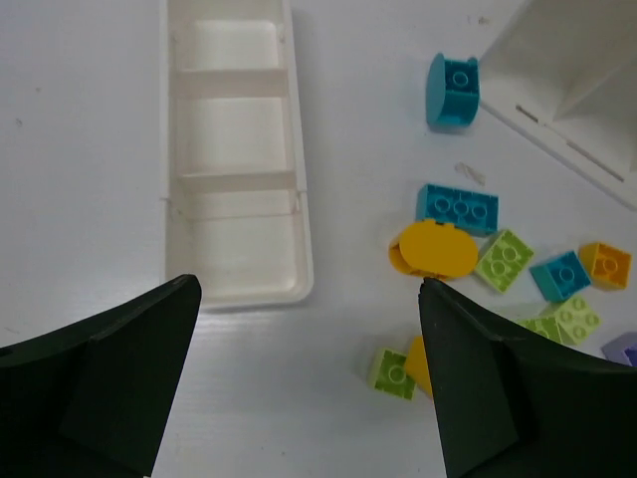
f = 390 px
Setting something down next to the orange lego at (607, 263) but not between the orange lego at (607, 263) and the small lime brick at (390, 378), which side of the orange lego at (607, 263) should it go, left or right?
A. left
B. right
-> B
With the gripper at the image centre, which of its sides is more likely to bump the orange lego at (607, 263), left or right?
A. left
B. right
-> B
If you crop this photo a little at a time from the bottom edge, which of the orange lego at (607, 263) or the small lime brick at (390, 378) gets cut off first?
A. the orange lego
B. the small lime brick
-> B
